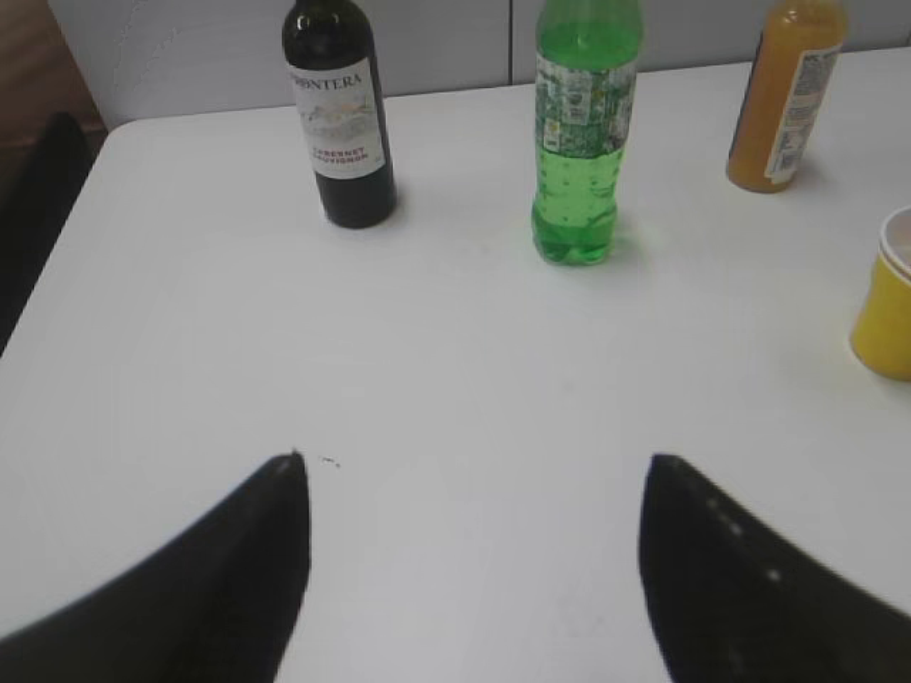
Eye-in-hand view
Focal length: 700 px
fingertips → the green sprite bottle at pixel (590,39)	31.1 centimetres
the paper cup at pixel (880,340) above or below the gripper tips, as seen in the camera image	above
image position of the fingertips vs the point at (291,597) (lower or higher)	higher
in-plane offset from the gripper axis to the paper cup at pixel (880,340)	right: 23.6 centimetres; down: 7.9 centimetres
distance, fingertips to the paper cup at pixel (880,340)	37.0 centimetres
